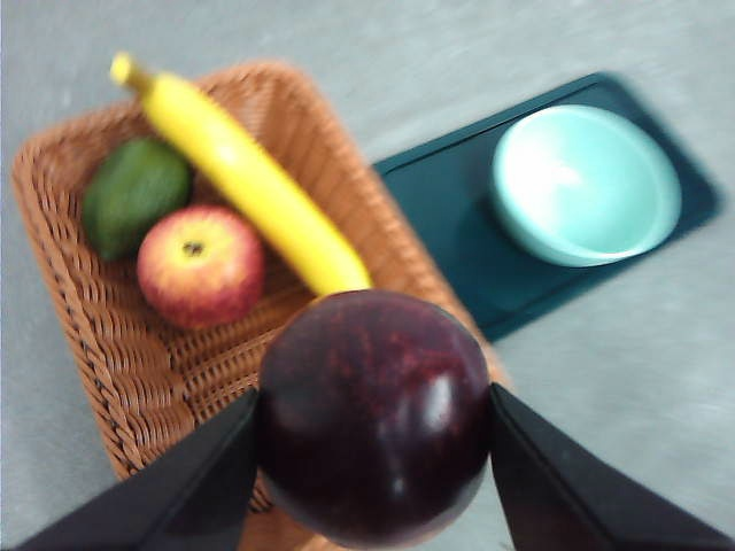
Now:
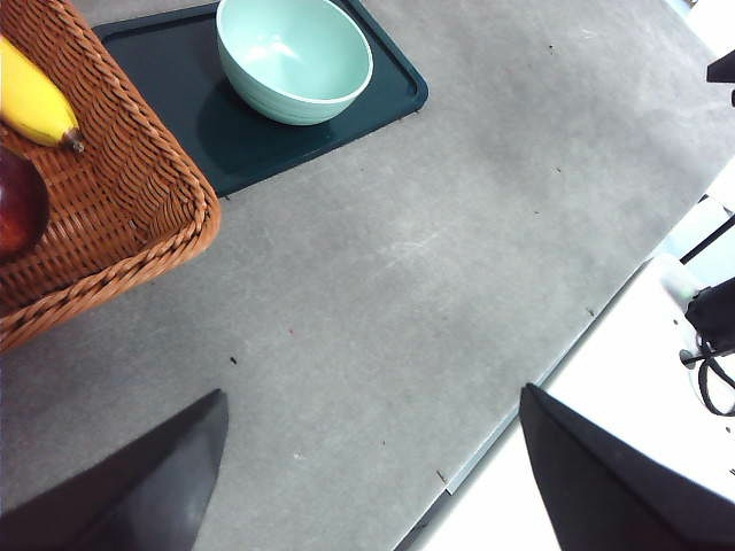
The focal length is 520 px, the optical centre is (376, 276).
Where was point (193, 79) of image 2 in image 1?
[462, 212]
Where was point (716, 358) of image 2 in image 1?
out of view
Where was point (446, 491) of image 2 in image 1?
out of view
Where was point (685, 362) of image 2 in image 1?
out of view
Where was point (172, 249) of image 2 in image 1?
hidden
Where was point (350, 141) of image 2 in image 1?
[629, 270]
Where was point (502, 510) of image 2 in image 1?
out of view
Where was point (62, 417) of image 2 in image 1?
out of view
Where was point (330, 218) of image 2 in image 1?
[607, 373]
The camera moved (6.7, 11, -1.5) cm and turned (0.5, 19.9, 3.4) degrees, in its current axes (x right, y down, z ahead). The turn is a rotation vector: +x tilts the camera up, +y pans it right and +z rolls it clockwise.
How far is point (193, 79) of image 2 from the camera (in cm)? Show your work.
Match in image 1: (462, 212)
Lens distortion: small
Corrected for the turn = (462, 212) rotated by (-0.5, -19.9, -3.4) degrees = (276, 217)
Disparity in y = 217 − 79 = 138 px
Pixels from centre = 217 − 276 = -59 px
Depth = (focal length × move down − pixels from centre × move ahead) ÷ disparity = (520 × 11 − (-59) × (-1.5)) ÷ 138 = (5720 − 88.5) ÷ 138 = 5631.5 ÷ 138 = 40.8 cm
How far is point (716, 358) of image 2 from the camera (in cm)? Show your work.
Match in image 1: out of view, so can't triangulate
Estimated depth ≈ 51.3 cm
